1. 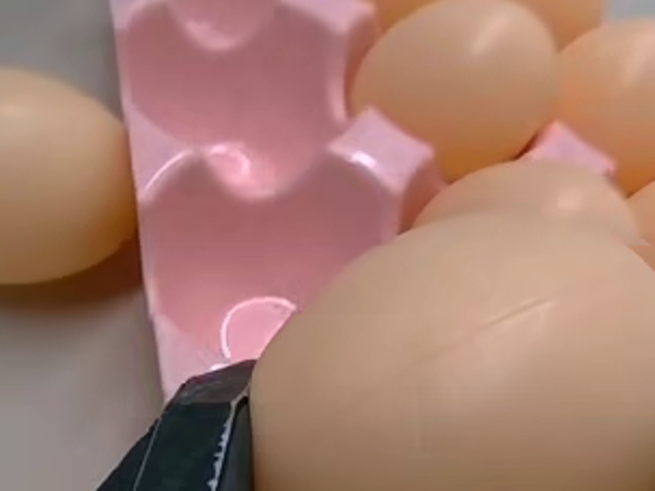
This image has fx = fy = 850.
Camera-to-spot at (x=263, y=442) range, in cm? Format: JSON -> {"value_cm": 8.0}
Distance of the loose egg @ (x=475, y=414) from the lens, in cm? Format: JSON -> {"value_cm": 7.2}
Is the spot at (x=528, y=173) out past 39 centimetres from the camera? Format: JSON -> {"value": false}
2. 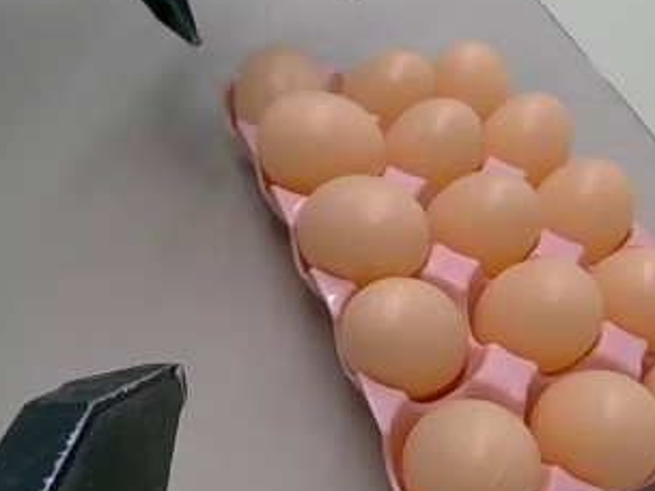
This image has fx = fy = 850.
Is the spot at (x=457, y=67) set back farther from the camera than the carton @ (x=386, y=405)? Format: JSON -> {"value": true}
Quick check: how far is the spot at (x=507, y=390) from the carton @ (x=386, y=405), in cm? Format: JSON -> {"value_cm": 3.9}
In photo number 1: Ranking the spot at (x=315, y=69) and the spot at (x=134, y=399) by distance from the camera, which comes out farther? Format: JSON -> {"value": "spot at (x=315, y=69)"}
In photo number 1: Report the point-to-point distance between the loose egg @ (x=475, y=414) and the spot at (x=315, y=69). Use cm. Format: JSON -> {"value_cm": 13.2}
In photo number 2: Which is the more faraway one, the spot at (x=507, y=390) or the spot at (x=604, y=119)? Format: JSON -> {"value": "spot at (x=604, y=119)"}
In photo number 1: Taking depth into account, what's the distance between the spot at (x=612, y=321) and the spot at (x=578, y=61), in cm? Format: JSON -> {"value_cm": 13.8}
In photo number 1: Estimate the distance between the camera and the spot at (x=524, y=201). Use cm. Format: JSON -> {"value_cm": 15.4}
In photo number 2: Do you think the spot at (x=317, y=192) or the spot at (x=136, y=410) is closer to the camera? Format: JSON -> {"value": "spot at (x=136, y=410)"}
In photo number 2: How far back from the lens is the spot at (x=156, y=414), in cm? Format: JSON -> {"value_cm": 9.2}
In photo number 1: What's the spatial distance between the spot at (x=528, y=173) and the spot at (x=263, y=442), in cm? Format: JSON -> {"value_cm": 9.7}
